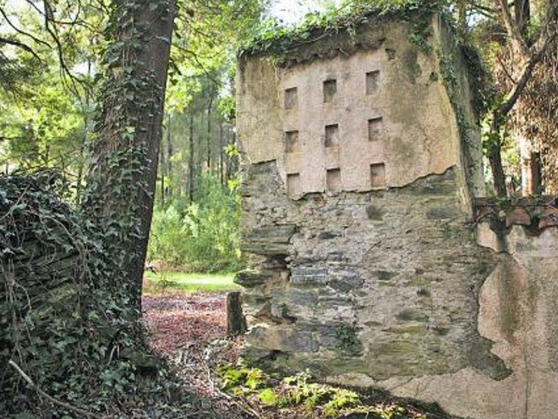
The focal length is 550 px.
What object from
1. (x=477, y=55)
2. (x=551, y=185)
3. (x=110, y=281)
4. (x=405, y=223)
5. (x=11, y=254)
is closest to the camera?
(x=11, y=254)

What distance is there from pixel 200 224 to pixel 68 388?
15794 mm

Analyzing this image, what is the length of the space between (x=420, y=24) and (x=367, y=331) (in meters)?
2.84

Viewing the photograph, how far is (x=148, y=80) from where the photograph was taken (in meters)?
4.56

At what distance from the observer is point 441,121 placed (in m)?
4.83

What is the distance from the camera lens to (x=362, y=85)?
17.1 feet

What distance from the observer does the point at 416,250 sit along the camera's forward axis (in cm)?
489

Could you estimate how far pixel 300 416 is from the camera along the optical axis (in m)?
4.72

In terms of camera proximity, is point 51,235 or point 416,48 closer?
point 51,235

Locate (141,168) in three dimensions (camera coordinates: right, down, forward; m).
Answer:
(-1.10, -0.33, 4.43)

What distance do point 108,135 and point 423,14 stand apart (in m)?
2.96

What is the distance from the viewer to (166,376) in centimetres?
415

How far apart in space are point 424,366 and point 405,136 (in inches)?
81.3

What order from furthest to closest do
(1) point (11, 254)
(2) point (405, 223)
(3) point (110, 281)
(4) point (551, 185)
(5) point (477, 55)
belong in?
(4) point (551, 185) > (5) point (477, 55) > (2) point (405, 223) > (3) point (110, 281) > (1) point (11, 254)

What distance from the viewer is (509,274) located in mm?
4577

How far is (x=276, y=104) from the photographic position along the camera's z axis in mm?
5693

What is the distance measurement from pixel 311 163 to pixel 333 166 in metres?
0.24

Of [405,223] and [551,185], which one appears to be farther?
[551,185]

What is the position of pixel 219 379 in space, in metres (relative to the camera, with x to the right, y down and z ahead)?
(-0.58, 1.66, 5.38)

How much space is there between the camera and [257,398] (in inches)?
195

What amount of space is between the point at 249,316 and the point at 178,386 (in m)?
1.65

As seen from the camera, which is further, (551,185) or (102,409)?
(551,185)

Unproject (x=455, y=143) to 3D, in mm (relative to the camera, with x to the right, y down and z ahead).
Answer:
(1575, -589, 4847)
